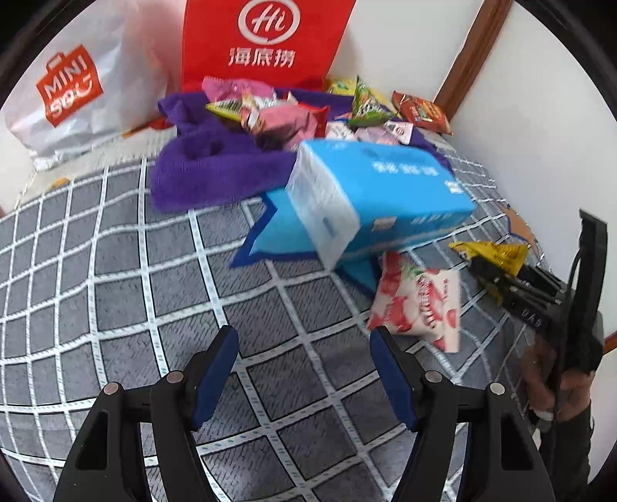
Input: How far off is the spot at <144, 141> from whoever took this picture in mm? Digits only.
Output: 213
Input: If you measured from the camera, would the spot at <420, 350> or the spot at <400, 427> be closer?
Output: spot at <400, 427>
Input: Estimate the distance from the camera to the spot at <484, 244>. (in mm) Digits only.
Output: 195
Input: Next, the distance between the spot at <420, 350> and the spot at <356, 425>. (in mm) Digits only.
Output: 73
